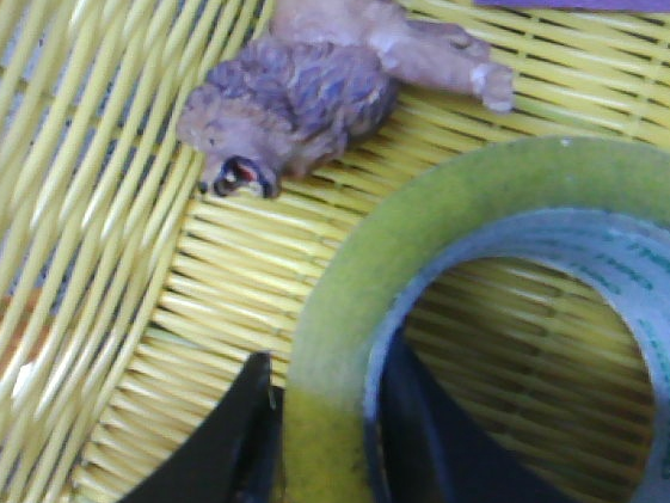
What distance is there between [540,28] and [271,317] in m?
0.114

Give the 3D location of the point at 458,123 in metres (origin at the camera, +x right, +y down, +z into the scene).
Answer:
(0.035, -0.037, 0.170)

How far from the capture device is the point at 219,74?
0.140 meters

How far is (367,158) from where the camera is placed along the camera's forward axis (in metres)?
0.168

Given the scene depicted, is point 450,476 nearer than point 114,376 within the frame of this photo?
Yes

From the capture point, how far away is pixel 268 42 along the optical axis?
0.138 metres

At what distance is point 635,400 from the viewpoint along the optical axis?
161 millimetres

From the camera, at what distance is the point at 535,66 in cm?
17.2

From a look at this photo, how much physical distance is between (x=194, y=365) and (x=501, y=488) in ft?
0.349

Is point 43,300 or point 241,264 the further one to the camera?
point 241,264

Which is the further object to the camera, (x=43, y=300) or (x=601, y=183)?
(x=43, y=300)

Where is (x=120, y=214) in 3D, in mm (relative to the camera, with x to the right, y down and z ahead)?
(-54, -9, 147)

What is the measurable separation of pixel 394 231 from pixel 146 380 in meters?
0.087

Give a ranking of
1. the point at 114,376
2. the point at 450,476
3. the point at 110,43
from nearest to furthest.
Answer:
the point at 450,476
the point at 110,43
the point at 114,376

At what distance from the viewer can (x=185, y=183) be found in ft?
0.520

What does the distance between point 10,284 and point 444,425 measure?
100 millimetres

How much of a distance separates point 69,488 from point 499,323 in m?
0.121

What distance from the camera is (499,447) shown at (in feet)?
0.264

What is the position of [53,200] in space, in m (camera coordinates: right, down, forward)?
(-0.064, -0.012, 0.132)

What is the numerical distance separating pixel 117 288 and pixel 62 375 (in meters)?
0.024

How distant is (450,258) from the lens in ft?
0.377

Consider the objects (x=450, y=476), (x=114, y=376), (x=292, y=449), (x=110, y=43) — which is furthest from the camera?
(x=114, y=376)

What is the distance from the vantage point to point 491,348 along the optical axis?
163mm
